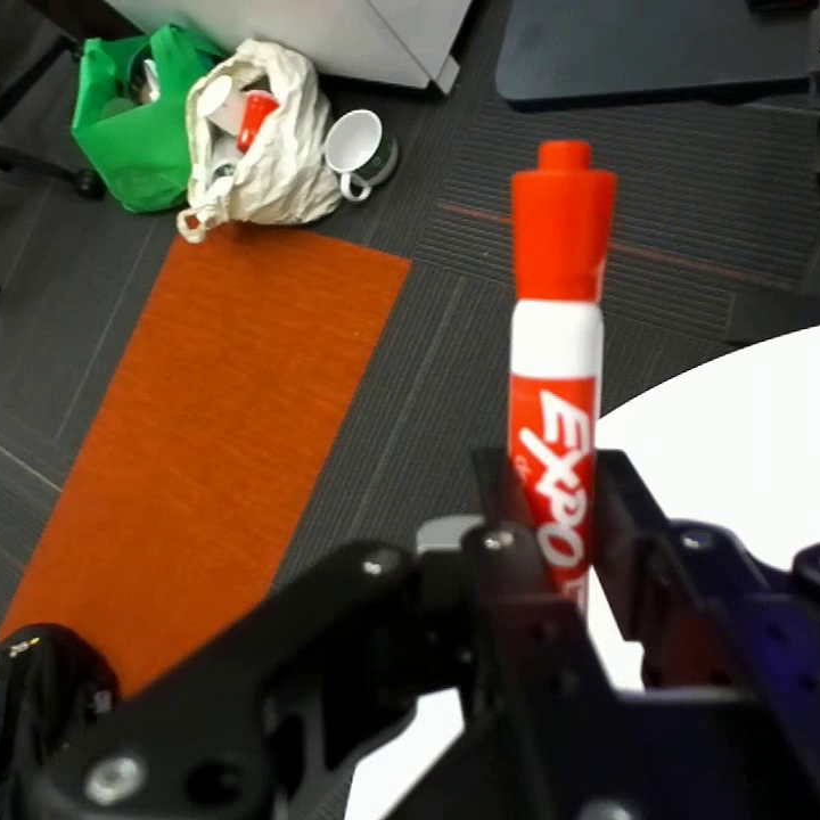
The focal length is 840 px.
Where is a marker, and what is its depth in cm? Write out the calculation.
Pixel: (563, 195)
Opposite edges: (511, 372), (601, 378)
Apparent size = √((601 − 511)² + (378 − 372)²) = 90 px
Real size ≈ 1.6 cm
Distance = focal length × real size ÷ apparent size = 840 × 1.6 ÷ 90 = 14.9 cm
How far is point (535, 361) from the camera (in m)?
0.15
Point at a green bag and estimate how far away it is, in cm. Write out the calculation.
Pixel: (132, 144)
Opposite edges: (78, 97), (184, 127)
Apparent size = √((184 − 78)² + (127 − 97)²) = 110 px
Real size ≈ 19.9 cm
Distance = focal length × real size ÷ apparent size = 840 × 19.9 ÷ 110 = 152.0 cm
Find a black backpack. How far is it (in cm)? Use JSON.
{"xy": [37, 693], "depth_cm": 133.2}
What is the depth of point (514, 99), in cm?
50.1
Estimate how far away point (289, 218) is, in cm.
146.4
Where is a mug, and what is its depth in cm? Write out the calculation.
Pixel: (360, 146)
Opposite edges: (333, 126), (383, 180)
Apparent size = √((383 − 333)² + (180 − 126)²) = 74 px
Real size ≈ 12.7 cm
Distance = focal length × real size ÷ apparent size = 840 × 12.7 ÷ 74 = 144.2 cm
